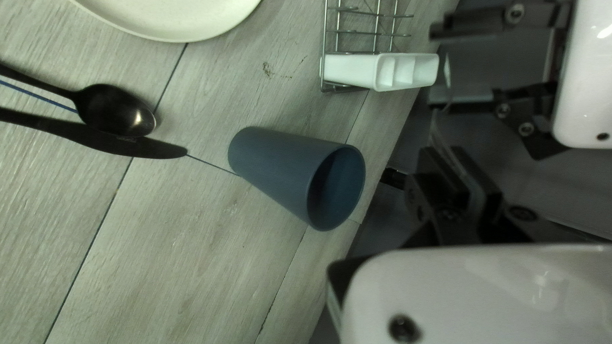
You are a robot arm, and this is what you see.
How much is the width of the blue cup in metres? about 0.073m
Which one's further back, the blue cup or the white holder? the white holder
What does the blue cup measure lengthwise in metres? about 0.156m
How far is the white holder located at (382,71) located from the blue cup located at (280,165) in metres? about 0.185m
